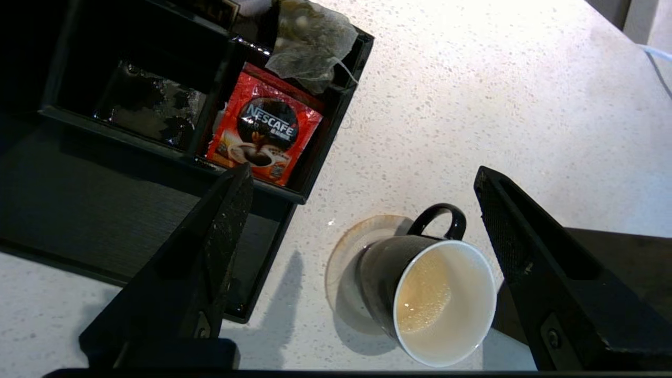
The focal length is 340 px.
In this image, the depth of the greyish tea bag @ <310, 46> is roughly 20.7 centimeters.
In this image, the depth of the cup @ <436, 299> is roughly 28.9 centimeters.
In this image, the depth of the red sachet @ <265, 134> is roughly 25.4 centimeters.
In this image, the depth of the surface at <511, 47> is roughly 39.9 centimeters.
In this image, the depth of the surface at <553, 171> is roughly 42.5 centimeters.
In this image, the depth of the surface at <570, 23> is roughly 43.2 centimeters.
